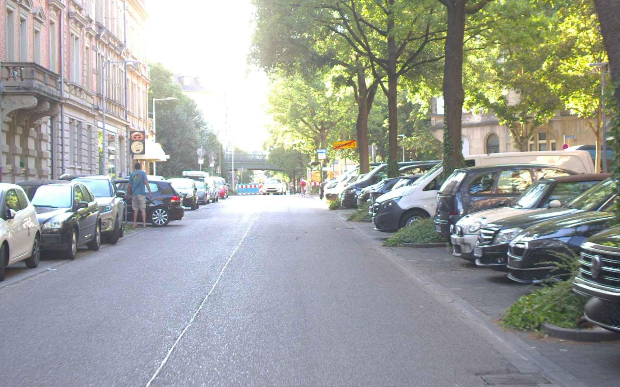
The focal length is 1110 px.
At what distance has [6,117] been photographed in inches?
1426

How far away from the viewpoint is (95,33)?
172 ft

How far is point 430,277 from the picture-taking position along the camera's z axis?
1643 cm

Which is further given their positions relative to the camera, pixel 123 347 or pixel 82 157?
pixel 82 157

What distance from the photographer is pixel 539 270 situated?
12.5 meters

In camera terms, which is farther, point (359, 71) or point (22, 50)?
point (359, 71)

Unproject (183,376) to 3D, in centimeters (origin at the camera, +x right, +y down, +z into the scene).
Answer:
(-95, 141, 841)

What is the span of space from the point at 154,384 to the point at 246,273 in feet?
29.1

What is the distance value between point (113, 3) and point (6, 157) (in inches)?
933

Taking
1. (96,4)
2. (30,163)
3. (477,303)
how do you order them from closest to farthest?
(477,303) → (30,163) → (96,4)

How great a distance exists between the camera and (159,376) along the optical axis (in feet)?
27.4

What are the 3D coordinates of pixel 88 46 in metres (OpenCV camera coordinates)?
(-10.04, -6.54, 50.74)

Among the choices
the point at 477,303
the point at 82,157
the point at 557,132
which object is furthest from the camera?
the point at 557,132

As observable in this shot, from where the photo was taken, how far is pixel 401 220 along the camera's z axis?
24.7m

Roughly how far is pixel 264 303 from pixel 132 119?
168 feet

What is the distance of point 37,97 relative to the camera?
36538 millimetres

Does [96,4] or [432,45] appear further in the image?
[96,4]

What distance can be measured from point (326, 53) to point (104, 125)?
1541 cm

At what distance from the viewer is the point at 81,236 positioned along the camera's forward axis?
2092 centimetres

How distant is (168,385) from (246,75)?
42.6 metres

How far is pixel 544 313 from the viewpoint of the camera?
10490 millimetres

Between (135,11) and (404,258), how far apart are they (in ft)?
162

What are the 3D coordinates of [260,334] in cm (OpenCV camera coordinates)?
(-45, 137, 1054)
